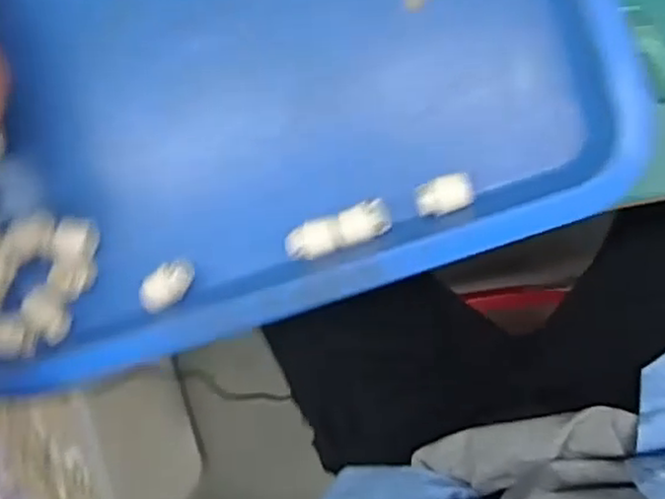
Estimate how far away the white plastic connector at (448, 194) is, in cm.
38.5
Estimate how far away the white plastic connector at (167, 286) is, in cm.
41.3
